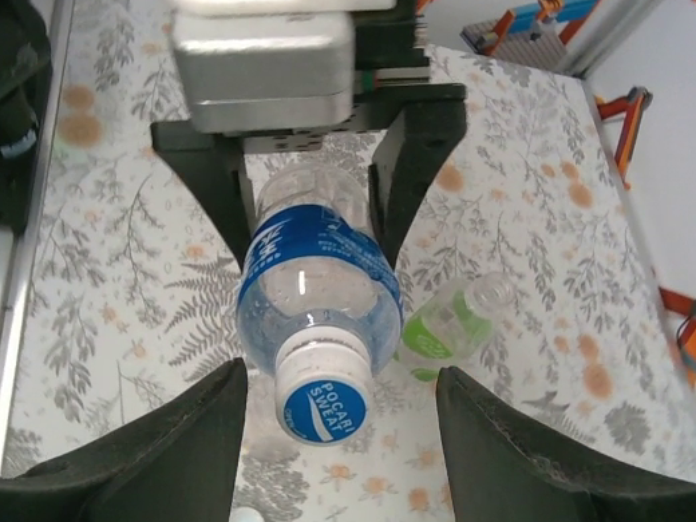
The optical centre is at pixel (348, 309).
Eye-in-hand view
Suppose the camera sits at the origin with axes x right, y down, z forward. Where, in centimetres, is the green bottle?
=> (8.4, 1.2, 41.6)
